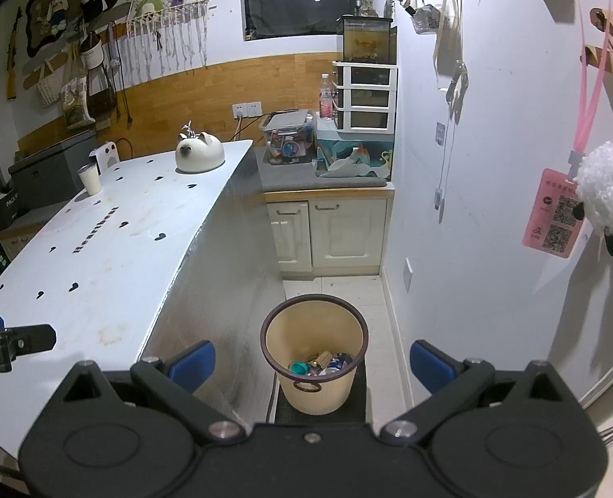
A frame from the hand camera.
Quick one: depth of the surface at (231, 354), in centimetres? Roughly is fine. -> 70 centimetres
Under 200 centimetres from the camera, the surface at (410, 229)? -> Yes
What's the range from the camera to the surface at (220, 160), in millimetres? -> 911 millimetres
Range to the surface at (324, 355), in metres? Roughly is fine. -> 0.81 metres
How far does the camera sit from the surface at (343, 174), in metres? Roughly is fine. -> 1.28 metres
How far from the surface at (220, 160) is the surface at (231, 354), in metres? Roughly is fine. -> 0.59 metres
